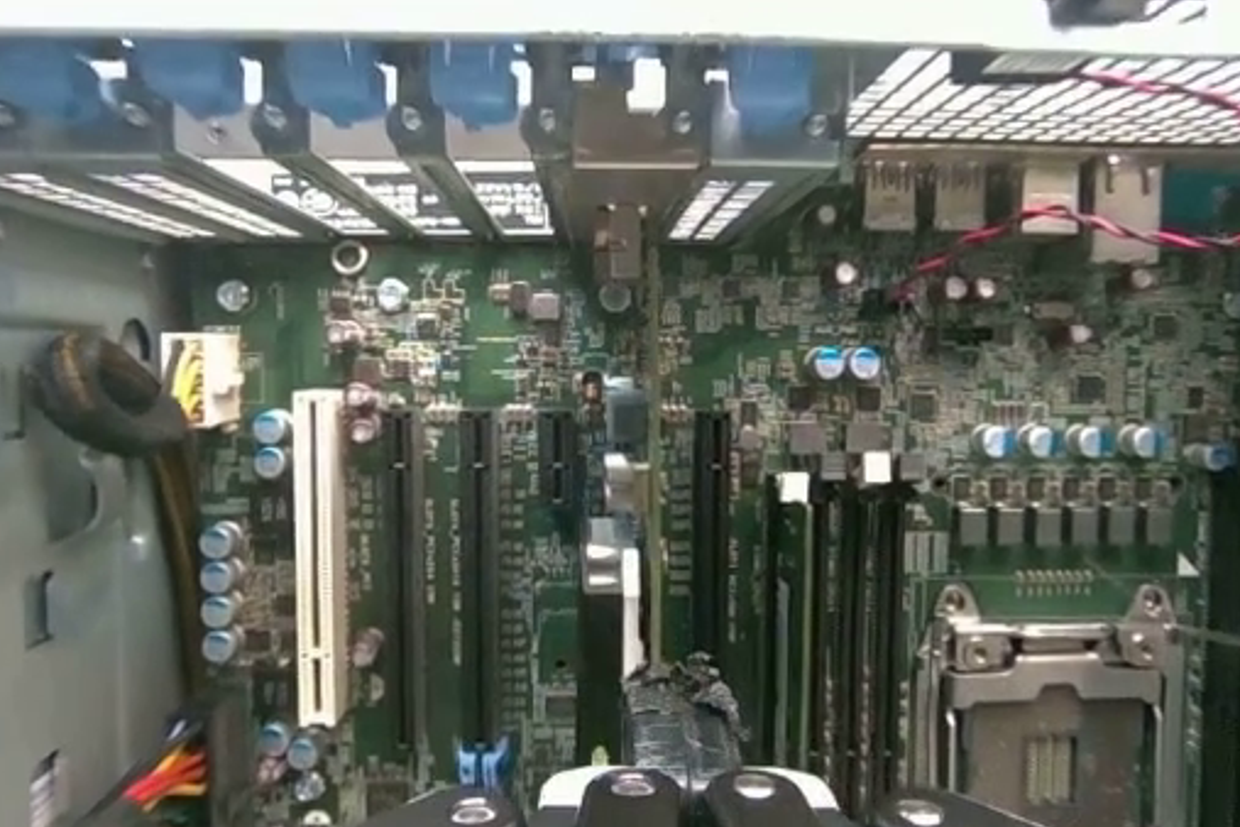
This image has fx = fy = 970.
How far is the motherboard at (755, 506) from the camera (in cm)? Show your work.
True span ≈ 27.3 cm
Edges: (204, 492), (1209, 519)
Span in pixels = √((1209 − 204)² + (519 − 492)²) = 1005 px
Depth = focal length × true span / span in pixels = 970 × 27.3 / 1005 = 26.3 cm
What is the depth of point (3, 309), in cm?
18.3
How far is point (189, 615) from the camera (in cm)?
25.1
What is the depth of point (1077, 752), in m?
0.265
